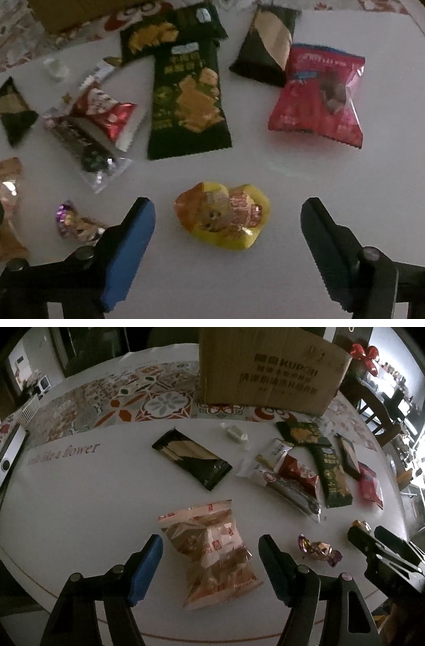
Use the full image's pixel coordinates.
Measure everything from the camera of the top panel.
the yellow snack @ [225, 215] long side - 46 millimetres
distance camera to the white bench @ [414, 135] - 146 millimetres
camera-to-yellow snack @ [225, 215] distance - 120 millimetres
